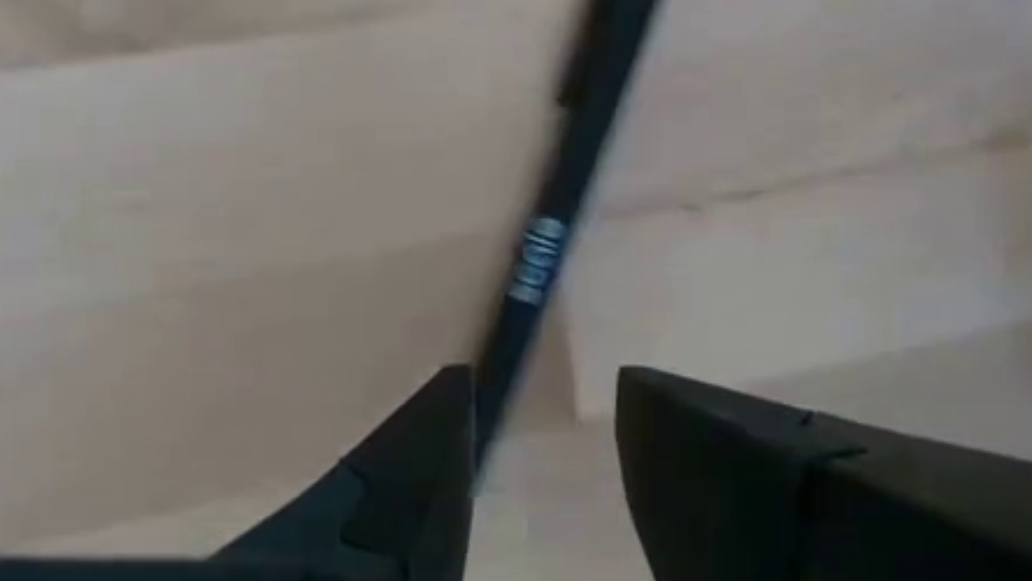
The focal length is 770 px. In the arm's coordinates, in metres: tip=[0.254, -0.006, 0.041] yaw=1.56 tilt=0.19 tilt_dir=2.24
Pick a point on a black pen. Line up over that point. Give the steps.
Black pen: at (561, 228)
Spot straight below the gripper: (504, 291)
Gap right in the image ≈ 0.011 m
Gap up in the image ≈ 0.013 m
Image right, in the arm's axes = (cos(yaw), sin(yaw)) = (cos(1.56), sin(1.56)) = (0.011, 1.000)
Image up, in the arm's axes = (-sin(yaw), cos(yaw)) = (-1.000, 0.011)
Move = gap right · image right + gap up · image up = 0.011 · (0.011, 1.000) + 0.013 · (-1.000, 0.011) = (-0.013, 0.011) m
Goal = tip + move = (0.254, -0.006) + (-0.013, 0.011) = (0.241, 0.005) m
Distance to move = √((-0.013)² + 0.011²) = 0.017 m
Lined up to begin with (within 0.02 m)? 0.017 < 0.02, so yes
